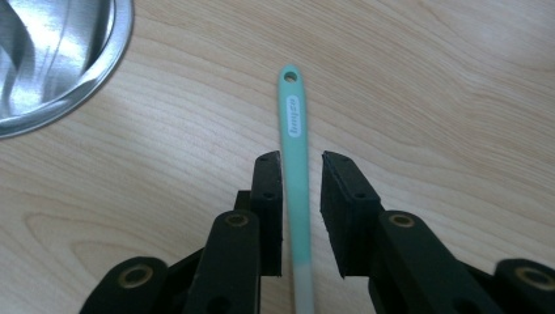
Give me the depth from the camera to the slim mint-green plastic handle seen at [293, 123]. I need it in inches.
about 6 inches

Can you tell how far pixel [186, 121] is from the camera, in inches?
about 6 inches

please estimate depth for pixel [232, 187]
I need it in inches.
about 6 inches

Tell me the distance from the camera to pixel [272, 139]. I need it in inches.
about 6 inches

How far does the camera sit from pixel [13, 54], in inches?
about 6 inches

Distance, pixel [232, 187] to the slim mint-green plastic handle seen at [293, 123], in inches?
about 2 inches

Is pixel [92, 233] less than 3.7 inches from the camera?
nope

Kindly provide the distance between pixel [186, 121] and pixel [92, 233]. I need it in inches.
about 3 inches

